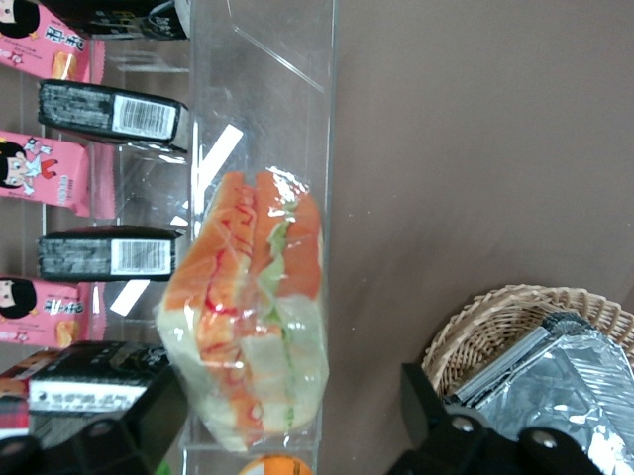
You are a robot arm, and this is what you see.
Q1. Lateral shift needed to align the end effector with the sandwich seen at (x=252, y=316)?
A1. 0.010 metres to the left or so.

